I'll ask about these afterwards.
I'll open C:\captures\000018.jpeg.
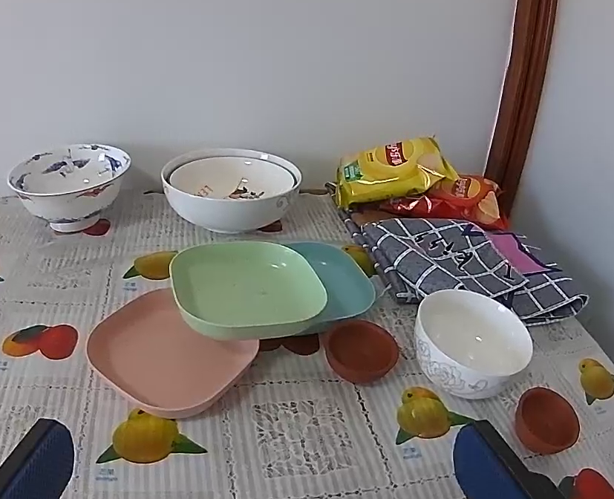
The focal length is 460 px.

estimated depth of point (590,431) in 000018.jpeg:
382 mm
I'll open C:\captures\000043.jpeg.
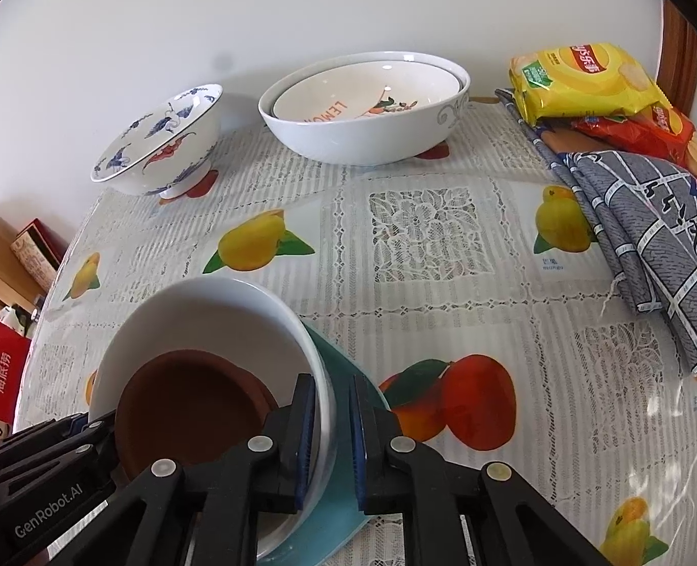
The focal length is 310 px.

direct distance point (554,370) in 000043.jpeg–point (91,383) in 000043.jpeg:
350 mm
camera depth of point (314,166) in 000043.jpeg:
286 mm
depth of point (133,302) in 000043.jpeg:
235 mm
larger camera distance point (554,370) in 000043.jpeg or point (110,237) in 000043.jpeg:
Point (110,237) in 000043.jpeg
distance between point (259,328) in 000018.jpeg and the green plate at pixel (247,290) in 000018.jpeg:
93 mm
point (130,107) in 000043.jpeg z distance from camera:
330 mm
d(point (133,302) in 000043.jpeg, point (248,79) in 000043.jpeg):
308 mm
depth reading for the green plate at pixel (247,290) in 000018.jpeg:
461 mm
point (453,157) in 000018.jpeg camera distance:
847 mm
